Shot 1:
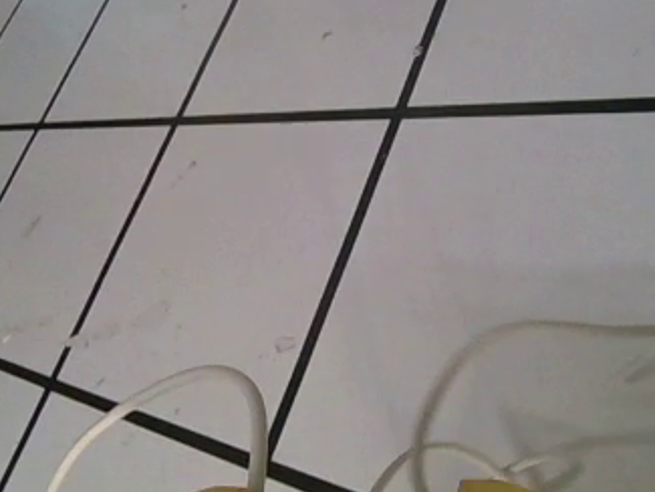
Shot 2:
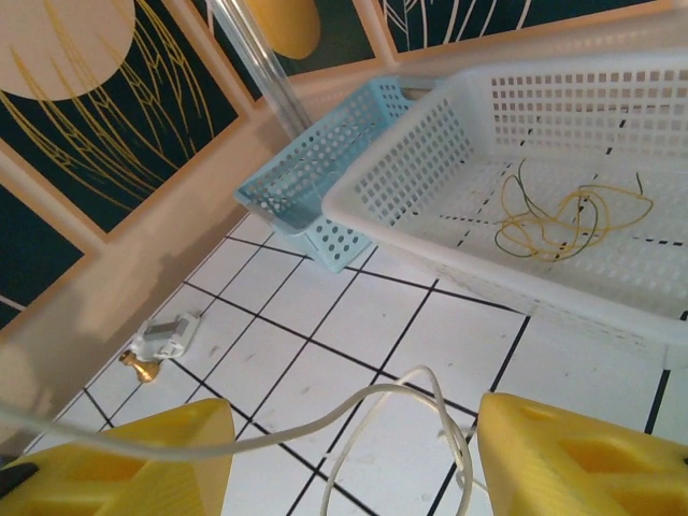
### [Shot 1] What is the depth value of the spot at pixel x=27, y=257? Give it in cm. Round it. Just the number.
31

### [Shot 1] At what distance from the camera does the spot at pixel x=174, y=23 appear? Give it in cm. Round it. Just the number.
32

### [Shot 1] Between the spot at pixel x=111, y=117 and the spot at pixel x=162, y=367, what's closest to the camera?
spot at pixel x=162, y=367

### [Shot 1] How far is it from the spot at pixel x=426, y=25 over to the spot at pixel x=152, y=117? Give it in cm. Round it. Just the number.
12

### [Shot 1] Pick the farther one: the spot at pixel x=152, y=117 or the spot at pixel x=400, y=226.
spot at pixel x=152, y=117

